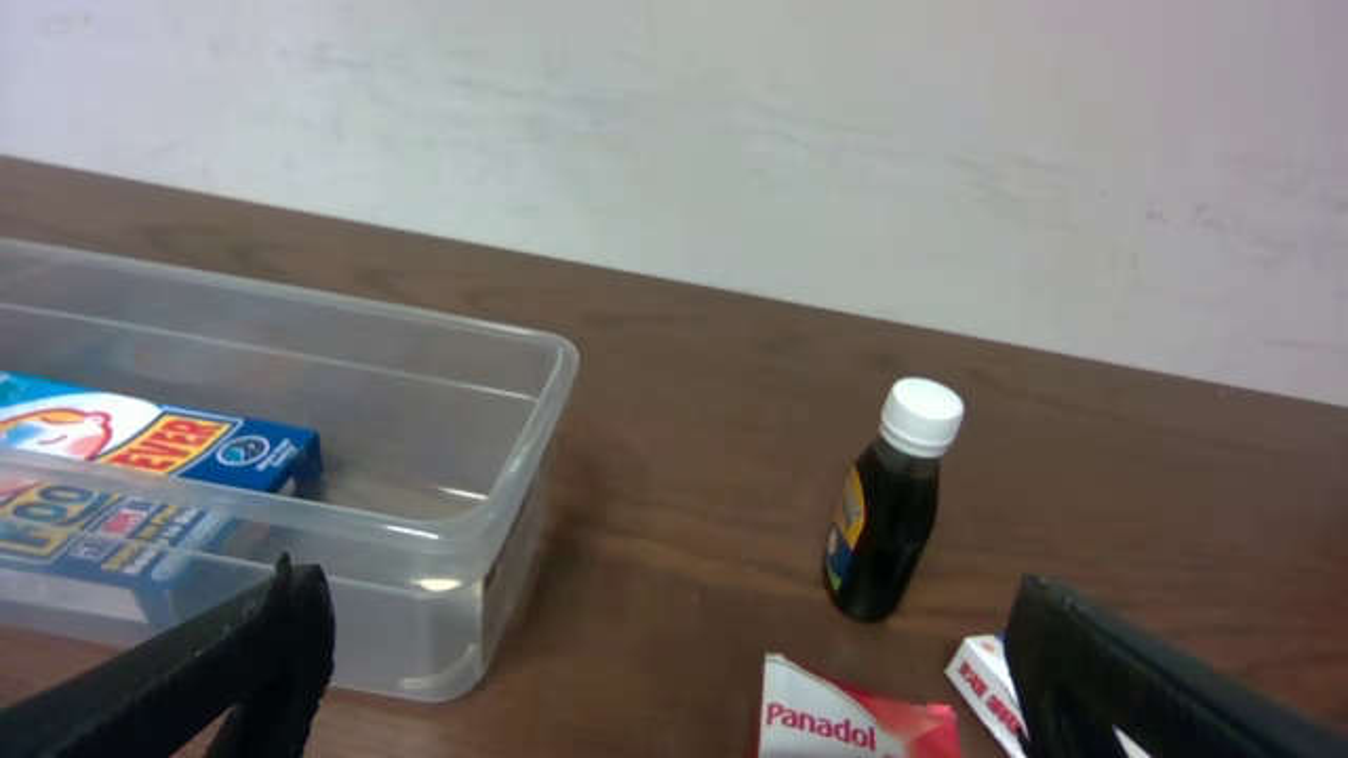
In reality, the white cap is 1.1 in wide.
